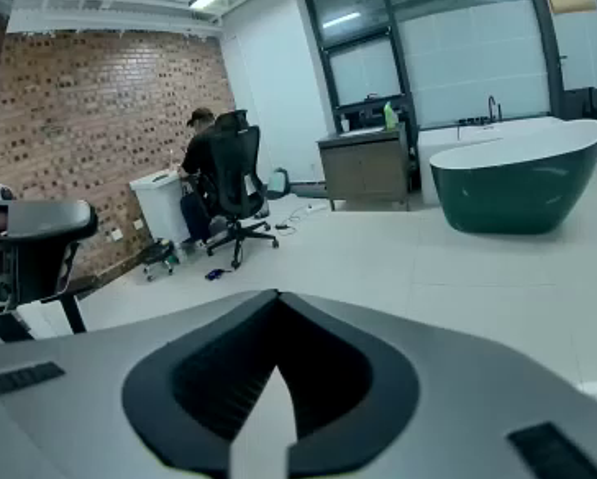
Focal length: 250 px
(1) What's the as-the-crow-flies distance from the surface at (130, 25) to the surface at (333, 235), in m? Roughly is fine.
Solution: 2.97
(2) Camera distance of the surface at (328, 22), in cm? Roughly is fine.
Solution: 223
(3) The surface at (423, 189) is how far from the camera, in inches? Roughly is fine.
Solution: 85
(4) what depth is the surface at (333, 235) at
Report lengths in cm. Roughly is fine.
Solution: 214
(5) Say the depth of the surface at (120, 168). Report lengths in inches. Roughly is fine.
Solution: 78
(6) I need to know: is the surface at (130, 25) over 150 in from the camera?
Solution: no
